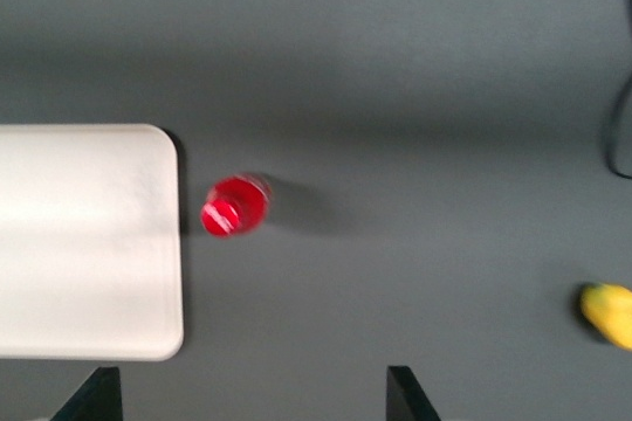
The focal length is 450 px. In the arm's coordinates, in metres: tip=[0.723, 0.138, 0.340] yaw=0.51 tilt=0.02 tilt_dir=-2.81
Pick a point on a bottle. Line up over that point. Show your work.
Bottle: pixel (234, 206)
Where the gripper would land: (277, 230)
Gap right in the picture ≈ -0.024 m
Gap up in the picture ≈ 0.043 m
Picture right, in the arm's axes = (cos(yaw), sin(yaw)) = (cos(0.51), sin(0.51)) = (0.873, 0.488)
Picture up, in the arm's axes = (-sin(yaw), cos(yaw)) = (-0.488, 0.873)
Move = gap right × picture right + gap up × picture up = -0.024 × (0.873, 0.488) + 0.043 × (-0.488, 0.873) = (-0.042, 0.026) m
Target = tip + move = (0.723, 0.138) + (-0.042, 0.026) = (0.681, 0.164) m
Length of the move = √((-0.042)² + 0.026²) = 0.049 m
Lined up before moving (within 0.02 m)? 0.049 ≥ 0.02, so no
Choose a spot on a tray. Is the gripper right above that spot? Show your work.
Tray: pixel (39, 241)
Where the gripper would land: (277, 230)
Gap right in the picture ≈ -0.268 m
Gap up in the picture ≈ -0.007 m
Picture right, in the arm's axes = (cos(yaw), sin(yaw)) = (cos(0.51), sin(0.51)) = (0.873, 0.488)
Picture up, in the arm's axes = (-sin(yaw), cos(yaw)) = (-0.488, 0.873)
Move = gap right × picture right + gap up × picture up = -0.268 × (0.873, 0.488) + (-0.007) × (-0.488, 0.873) = (-0.231, -0.137) m
Target = tip + move = (0.723, 0.138) + (-0.231, -0.137) = (0.492, 0.001) m
Length of the move = √((-0.231)² + (-0.137)²) = 0.269 m
Lined up (within 0.02 m)? 0.269 ≥ 0.02, so no
